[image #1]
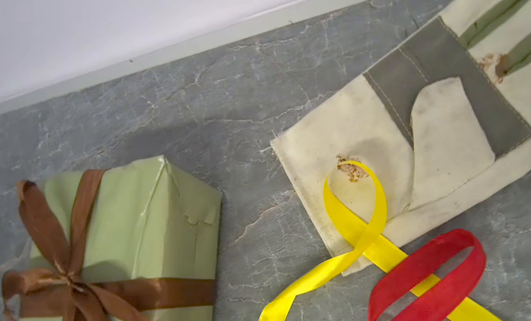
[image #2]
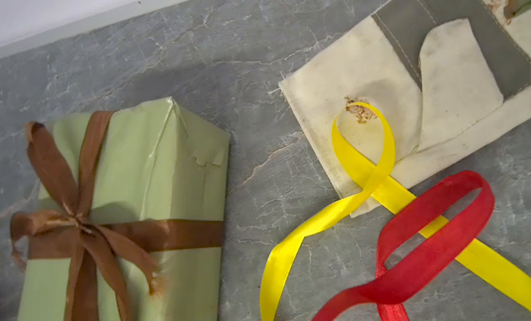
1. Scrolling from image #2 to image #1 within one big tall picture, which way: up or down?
Up
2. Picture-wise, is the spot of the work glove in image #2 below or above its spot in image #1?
Above
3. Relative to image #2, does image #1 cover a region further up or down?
Up
